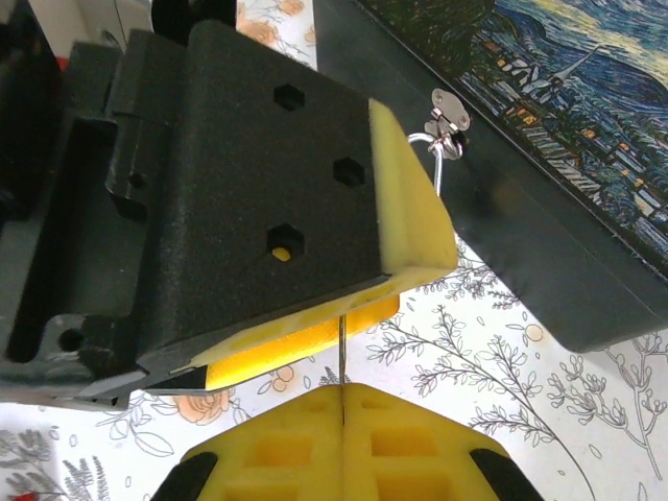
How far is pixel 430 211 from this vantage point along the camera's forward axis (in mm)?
78

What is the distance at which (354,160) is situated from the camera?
0.068 meters

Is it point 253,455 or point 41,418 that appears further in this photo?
point 41,418

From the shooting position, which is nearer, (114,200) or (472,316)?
(114,200)

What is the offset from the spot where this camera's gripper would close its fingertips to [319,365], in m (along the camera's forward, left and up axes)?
(0.113, 0.010, -0.023)

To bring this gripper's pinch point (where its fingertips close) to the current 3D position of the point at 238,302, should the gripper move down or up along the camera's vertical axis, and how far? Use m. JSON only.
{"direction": "up", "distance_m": 0.029}

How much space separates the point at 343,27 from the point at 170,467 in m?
0.232

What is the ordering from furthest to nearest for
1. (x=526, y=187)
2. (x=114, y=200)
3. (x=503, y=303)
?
1. (x=503, y=303)
2. (x=526, y=187)
3. (x=114, y=200)

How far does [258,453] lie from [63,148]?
0.188 feet

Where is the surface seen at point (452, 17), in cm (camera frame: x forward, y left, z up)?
(18.5, -5.3, 10.7)

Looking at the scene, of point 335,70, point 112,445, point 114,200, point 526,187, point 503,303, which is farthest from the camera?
point 335,70

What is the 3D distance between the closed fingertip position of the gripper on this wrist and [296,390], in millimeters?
115

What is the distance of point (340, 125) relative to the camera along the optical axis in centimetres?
7.0

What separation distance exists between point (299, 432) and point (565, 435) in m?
0.177

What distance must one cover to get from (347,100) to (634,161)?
136mm

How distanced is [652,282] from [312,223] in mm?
135

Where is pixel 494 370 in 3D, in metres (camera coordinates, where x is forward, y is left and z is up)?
(0.205, -0.079, -0.060)

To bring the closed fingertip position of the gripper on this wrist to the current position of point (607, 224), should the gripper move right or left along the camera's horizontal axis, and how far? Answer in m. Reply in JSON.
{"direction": "right", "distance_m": 0.094}

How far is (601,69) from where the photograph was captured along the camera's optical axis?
0.561ft

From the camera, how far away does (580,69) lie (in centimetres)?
17.1

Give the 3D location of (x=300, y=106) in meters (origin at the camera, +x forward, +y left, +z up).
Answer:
(0.070, 0.006, 0.025)

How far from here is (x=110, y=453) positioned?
189mm

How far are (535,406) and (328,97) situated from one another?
19.0cm

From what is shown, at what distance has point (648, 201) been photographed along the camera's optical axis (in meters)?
0.145

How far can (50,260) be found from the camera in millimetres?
58

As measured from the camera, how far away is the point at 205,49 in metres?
0.067

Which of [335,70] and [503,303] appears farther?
[335,70]
